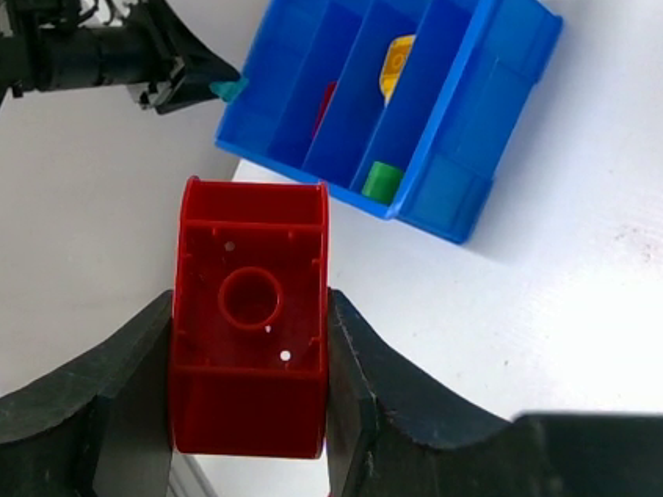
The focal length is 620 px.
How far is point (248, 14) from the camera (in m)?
0.844
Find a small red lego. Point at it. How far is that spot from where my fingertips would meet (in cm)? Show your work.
Where the fingertips would meet: pixel (251, 303), depth ≈ 14.9 cm
Small red lego: pixel (249, 330), depth ≈ 12.4 cm
Forward = object depth - fingertip depth = 12.4 - 14.9 = -2.5 cm
Right of the fingertips ≈ 0.1 cm
Down from the fingertips ≈ 0.2 cm
Total distance = √(forward² + right² + down²) = √((-2.5)² + 0.1² + 0.2²) = 2.5 cm
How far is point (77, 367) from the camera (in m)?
0.094
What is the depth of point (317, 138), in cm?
58.5
